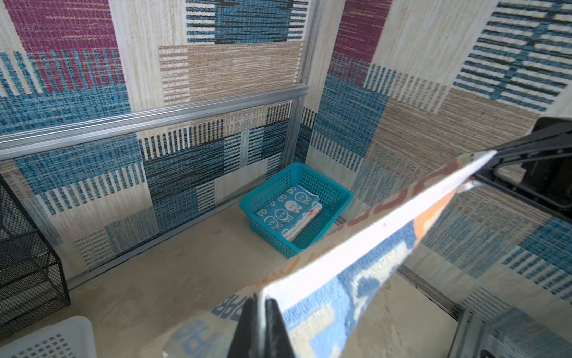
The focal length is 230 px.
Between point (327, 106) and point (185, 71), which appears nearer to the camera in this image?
point (185, 71)

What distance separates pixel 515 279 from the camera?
2.030ft

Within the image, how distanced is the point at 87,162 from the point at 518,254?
3.305 feet

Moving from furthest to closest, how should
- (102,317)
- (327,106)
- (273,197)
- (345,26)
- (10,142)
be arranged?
(273,197), (327,106), (345,26), (102,317), (10,142)

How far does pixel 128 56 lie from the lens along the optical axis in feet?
1.404

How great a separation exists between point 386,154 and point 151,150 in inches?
26.35

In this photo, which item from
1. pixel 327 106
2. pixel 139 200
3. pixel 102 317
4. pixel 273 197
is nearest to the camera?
pixel 102 317

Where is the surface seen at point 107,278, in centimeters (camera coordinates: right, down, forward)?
(-47.7, 24.9, 56.5)

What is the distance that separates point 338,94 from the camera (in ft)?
2.526

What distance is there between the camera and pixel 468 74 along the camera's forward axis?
540 millimetres

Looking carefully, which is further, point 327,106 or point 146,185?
point 327,106

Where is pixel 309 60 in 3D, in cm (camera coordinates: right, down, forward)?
(7.3, -36.9, 78.3)

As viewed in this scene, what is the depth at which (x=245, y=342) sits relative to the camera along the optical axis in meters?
0.068

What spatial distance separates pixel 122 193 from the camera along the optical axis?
22.13 inches

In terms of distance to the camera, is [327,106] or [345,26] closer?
[345,26]

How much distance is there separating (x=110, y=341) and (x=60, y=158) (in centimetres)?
38.7

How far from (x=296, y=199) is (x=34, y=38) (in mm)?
759

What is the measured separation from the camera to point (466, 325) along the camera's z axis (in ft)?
2.229

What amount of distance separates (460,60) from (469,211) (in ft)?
1.112

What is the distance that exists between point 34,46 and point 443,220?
95.0cm

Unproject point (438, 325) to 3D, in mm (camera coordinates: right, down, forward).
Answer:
(404, 369, 664)

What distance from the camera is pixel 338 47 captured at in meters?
0.713

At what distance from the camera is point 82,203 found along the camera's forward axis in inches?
19.64
